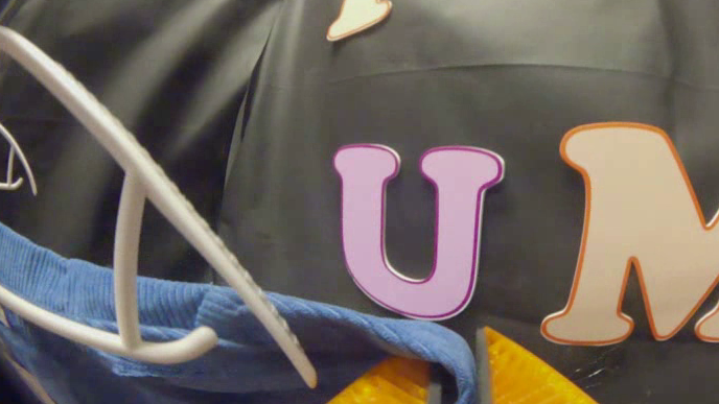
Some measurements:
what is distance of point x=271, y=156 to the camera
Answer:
65.7 centimeters
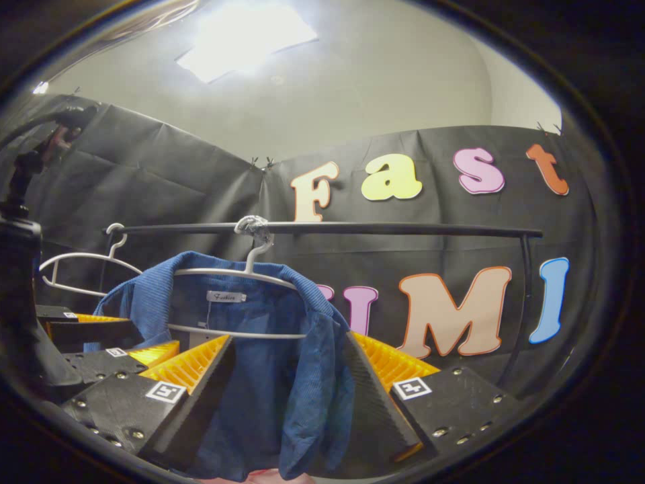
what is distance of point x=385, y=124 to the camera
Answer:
82.5 centimeters
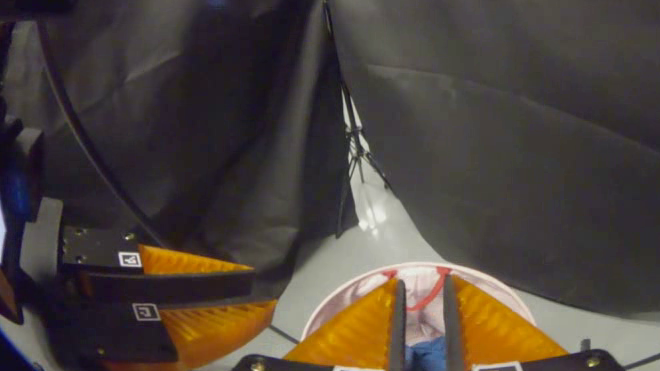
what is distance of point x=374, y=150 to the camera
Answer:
86.0 centimeters
